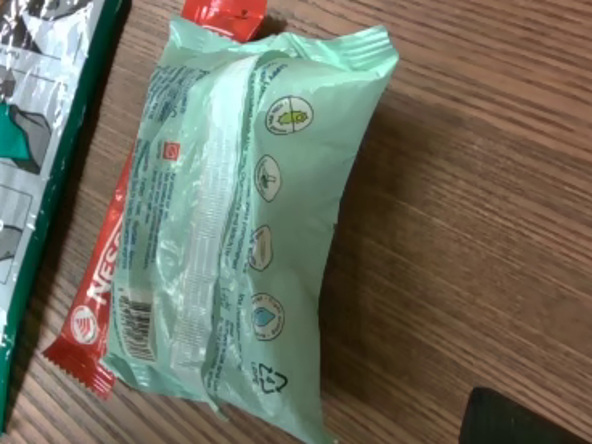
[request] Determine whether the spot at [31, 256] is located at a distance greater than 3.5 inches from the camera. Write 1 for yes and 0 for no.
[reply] 1
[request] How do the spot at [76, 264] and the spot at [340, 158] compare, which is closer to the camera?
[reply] spot at [340, 158]
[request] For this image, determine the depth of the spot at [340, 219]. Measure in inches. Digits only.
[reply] 6.8
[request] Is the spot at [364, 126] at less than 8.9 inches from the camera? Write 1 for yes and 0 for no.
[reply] 1
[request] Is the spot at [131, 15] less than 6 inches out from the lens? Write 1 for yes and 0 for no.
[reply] 0
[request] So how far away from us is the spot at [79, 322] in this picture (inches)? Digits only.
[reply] 7.3
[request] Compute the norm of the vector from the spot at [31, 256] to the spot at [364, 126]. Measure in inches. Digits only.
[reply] 5.5
